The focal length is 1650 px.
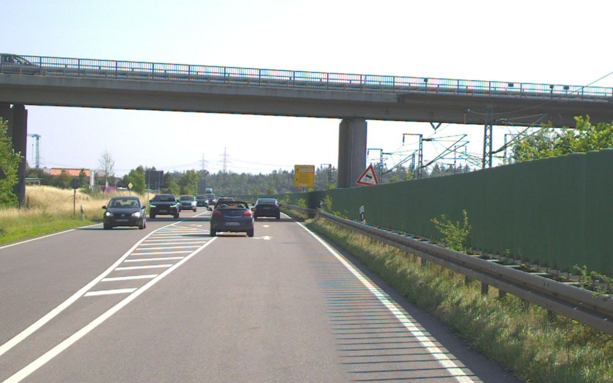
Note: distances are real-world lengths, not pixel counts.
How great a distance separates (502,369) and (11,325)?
22.2 ft

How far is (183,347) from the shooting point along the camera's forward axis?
669 inches

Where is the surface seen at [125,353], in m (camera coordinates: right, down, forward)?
(-1.78, 1.58, 16.18)

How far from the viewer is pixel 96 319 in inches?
806

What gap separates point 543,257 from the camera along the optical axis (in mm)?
19372

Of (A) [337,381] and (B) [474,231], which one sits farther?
(B) [474,231]

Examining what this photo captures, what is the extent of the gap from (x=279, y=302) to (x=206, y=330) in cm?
518

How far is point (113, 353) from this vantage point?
16.3m

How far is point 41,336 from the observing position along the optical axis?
1801 centimetres

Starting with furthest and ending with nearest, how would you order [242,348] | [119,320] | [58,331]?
1. [119,320]
2. [58,331]
3. [242,348]

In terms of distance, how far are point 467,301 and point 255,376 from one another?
8.86 meters

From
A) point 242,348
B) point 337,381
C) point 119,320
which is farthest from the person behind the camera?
point 119,320

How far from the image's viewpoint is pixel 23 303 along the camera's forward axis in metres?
23.4

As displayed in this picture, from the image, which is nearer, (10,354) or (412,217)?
(10,354)

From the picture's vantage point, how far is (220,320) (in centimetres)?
2074

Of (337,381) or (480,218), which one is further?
(480,218)

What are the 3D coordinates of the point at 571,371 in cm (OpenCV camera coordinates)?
(231, 156, 1437)

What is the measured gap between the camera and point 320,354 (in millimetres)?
16418

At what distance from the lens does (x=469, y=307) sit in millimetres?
22290

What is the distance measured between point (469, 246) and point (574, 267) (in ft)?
28.1

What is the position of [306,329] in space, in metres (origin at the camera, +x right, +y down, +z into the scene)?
(0.00, 1.62, 19.42)

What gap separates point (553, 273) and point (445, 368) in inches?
155

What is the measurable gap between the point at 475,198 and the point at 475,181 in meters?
0.28
